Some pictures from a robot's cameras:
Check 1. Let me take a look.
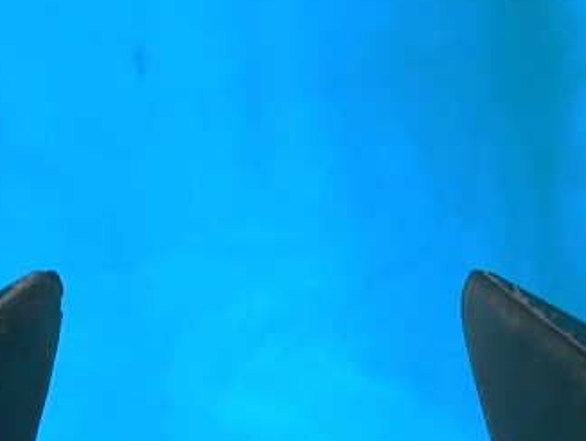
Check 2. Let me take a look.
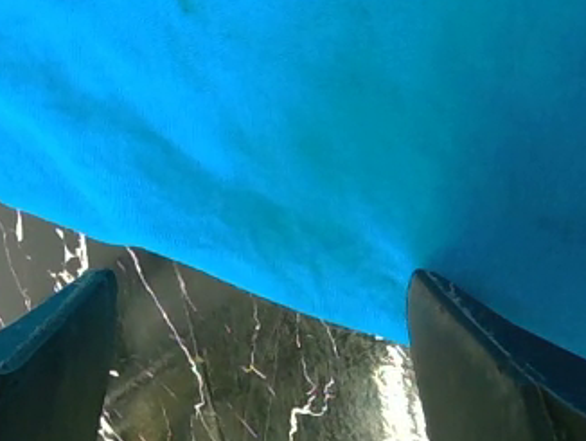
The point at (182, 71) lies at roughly 175 millimetres from the camera.
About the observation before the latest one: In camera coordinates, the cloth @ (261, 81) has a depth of 378 millimetres.
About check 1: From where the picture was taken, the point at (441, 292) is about 380 millimetres away.
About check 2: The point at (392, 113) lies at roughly 144 millimetres from the camera.
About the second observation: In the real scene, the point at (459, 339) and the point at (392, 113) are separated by 52 millimetres, point to point.
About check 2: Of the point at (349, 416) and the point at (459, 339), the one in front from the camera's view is the point at (459, 339).
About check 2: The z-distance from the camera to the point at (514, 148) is 131 millimetres.
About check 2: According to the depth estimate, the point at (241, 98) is 166 millimetres from the camera.
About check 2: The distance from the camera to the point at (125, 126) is 196 millimetres.
